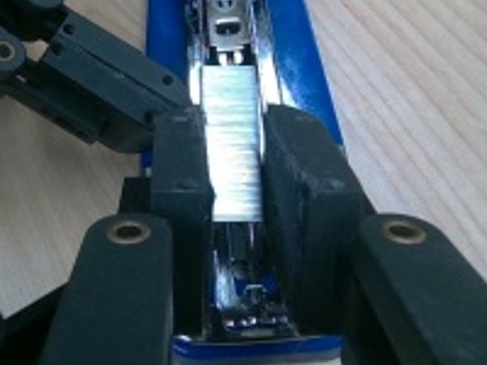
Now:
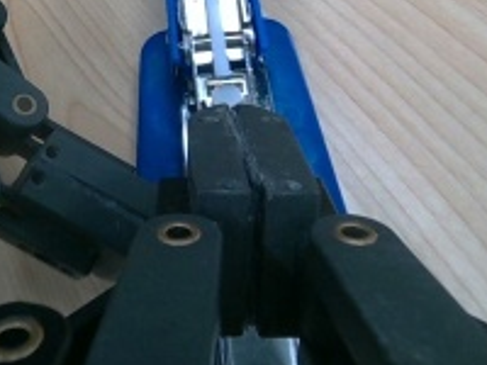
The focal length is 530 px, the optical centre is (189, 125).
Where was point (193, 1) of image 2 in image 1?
out of view
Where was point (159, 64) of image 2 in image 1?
out of view
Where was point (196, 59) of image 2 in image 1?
out of view
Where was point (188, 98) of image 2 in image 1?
out of view
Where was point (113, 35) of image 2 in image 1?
out of view
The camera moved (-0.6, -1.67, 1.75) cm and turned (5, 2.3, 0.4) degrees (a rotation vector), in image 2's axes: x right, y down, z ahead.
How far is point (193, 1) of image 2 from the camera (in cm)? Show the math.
Match in image 1: out of view, so can't triangulate
Depth by eye: about 14.8 cm
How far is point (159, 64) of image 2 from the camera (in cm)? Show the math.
Match in image 1: out of view, so can't triangulate
Depth by eye: about 16.4 cm
